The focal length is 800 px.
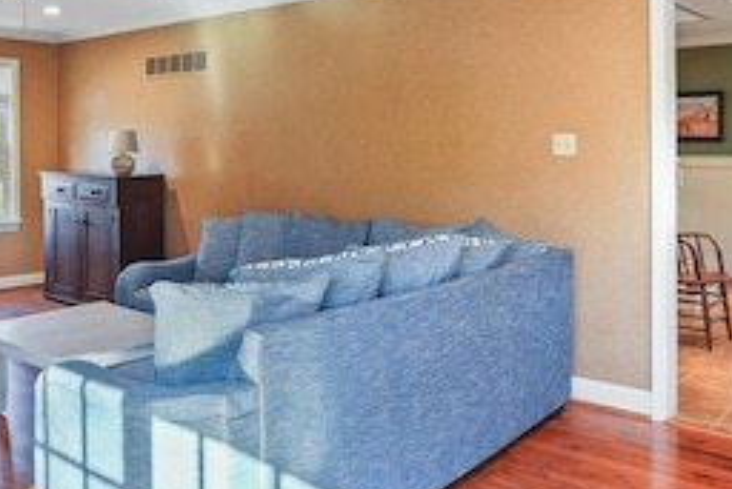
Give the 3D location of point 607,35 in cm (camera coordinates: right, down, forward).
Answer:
(123, -113, 447)

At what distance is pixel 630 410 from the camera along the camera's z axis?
4613mm

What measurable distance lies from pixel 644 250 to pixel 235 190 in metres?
3.08

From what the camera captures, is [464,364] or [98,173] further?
[98,173]

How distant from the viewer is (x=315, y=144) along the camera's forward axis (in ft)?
18.9

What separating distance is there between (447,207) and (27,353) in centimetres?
272

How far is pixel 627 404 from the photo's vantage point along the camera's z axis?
15.2 ft

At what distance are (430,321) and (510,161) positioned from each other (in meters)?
1.92

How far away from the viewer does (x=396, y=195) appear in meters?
5.36

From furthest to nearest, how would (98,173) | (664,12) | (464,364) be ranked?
(98,173)
(664,12)
(464,364)

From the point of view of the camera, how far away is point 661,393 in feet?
14.9

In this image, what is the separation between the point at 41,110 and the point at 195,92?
2171 millimetres

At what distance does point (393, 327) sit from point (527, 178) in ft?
6.91

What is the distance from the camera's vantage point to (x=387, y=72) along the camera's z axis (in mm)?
5277

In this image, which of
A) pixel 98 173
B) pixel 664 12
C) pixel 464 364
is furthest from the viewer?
pixel 98 173

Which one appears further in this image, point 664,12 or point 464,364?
point 664,12

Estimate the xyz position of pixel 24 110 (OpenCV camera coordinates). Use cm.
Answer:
(-343, -134, 740)

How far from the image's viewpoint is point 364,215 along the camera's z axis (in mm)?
5551

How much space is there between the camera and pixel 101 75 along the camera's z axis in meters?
7.26

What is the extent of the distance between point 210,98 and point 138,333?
307cm

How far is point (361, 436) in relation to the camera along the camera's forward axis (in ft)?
9.42

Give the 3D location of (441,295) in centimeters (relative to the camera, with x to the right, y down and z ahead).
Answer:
(26, 18, 328)
